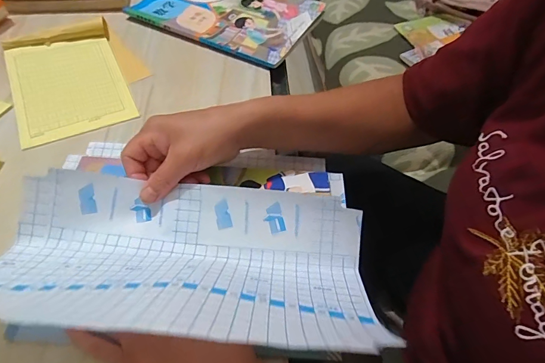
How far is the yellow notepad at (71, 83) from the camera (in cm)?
44.6
